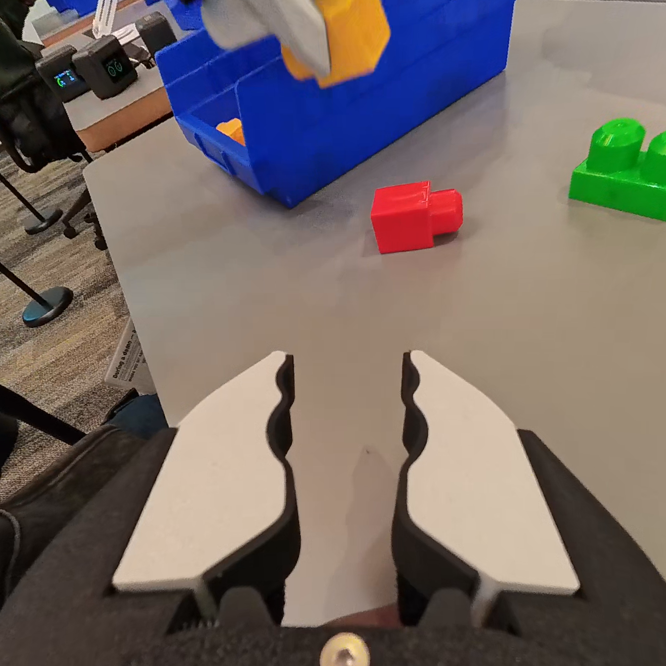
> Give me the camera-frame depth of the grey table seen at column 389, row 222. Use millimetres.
Maybe 274 mm.
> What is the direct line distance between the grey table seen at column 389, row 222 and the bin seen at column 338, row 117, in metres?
I get 0.131 m.
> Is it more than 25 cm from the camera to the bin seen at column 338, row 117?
Yes
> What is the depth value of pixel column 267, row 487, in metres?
Estimated at 0.074 m.
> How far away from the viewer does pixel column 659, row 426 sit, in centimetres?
Roughly 16.0 cm.
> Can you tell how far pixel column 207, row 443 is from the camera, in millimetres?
That's 86 mm.
